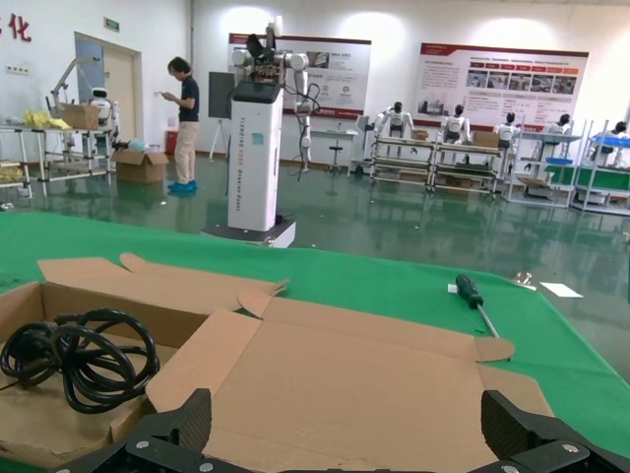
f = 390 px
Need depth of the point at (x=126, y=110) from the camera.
611.0 cm.
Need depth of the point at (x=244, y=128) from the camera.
246.9 cm.
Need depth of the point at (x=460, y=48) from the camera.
604.5 cm.
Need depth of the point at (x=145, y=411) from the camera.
30.0 cm.
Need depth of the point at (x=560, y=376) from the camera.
47.1 cm.
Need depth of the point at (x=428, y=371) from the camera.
37.4 cm.
